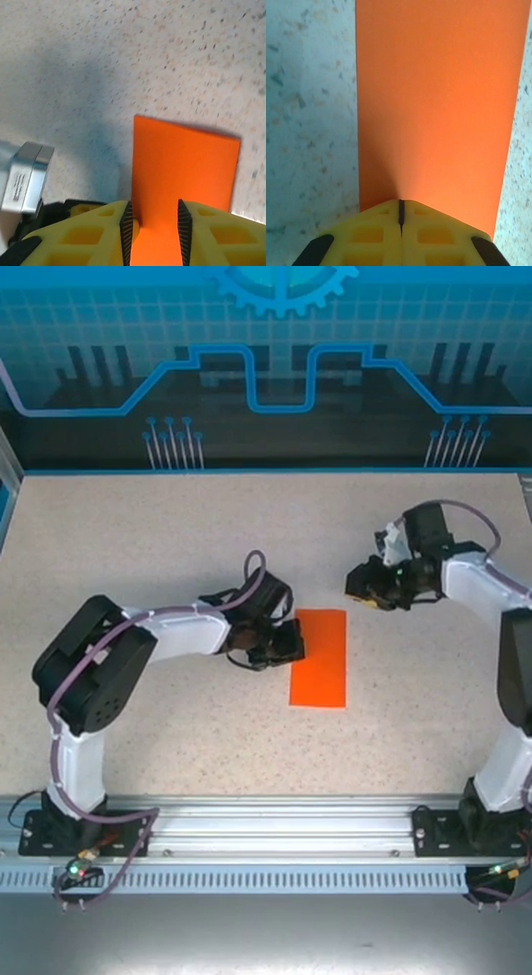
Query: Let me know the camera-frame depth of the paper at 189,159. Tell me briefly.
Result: Roughly 7.0 inches.
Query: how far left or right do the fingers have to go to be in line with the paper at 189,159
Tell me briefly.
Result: About 1.1 inches right.
